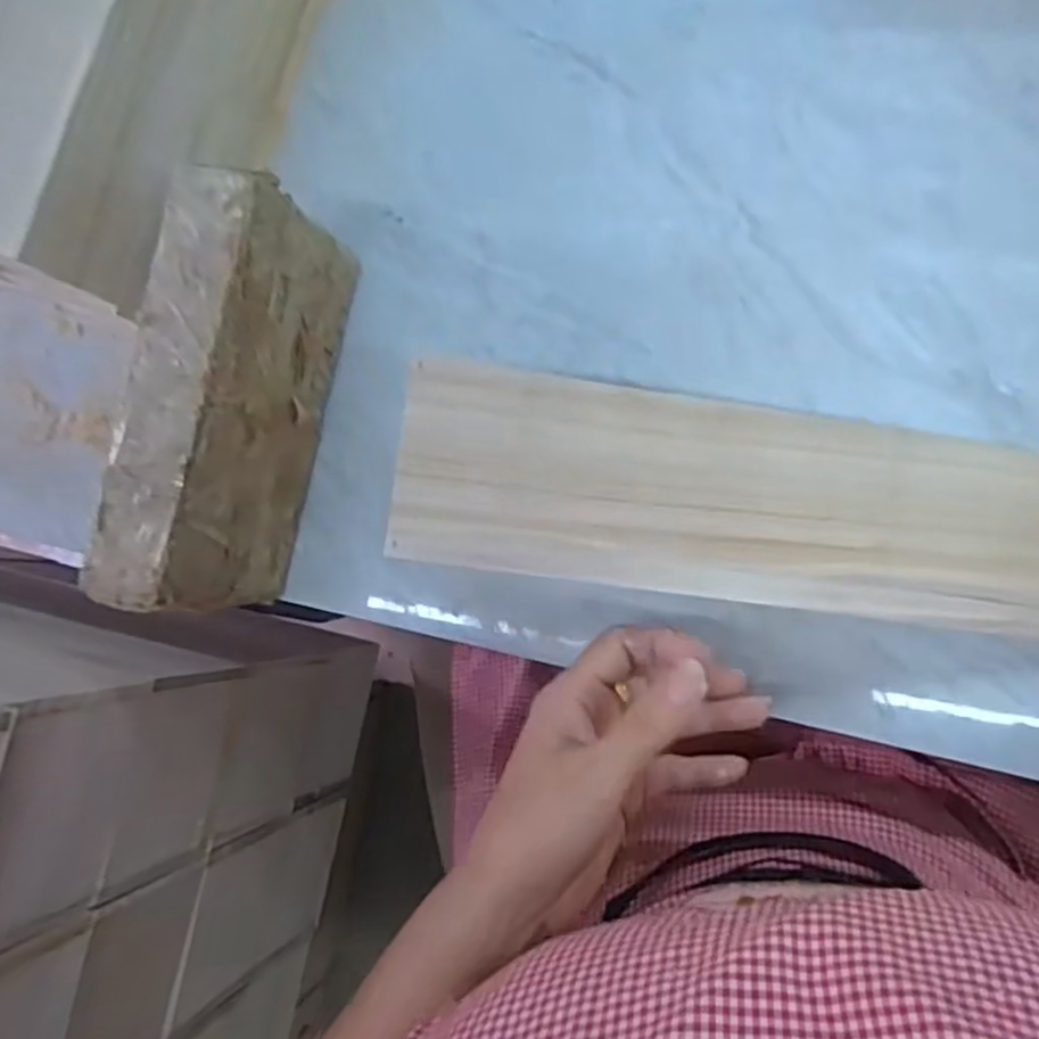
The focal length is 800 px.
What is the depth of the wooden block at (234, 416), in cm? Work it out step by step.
Edges: (267, 173), (164, 610)
Physical span ≈ 23.3 cm
Apparent span = √((267 - 164)² + (610 - 173)²) = 449 px
Distance = focal length · physical span / apparent span = 800 · 23.3 / 449 = 41.5 cm
